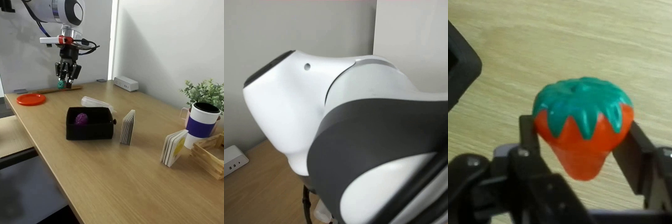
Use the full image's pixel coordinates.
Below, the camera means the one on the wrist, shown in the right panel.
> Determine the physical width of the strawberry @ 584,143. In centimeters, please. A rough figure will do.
I'd put it at 4 cm.
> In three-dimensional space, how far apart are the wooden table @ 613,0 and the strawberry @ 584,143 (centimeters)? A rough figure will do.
Close to 18 cm.
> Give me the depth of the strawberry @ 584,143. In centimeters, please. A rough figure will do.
I'd say 14 cm.
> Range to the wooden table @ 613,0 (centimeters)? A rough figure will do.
Around 28 cm.
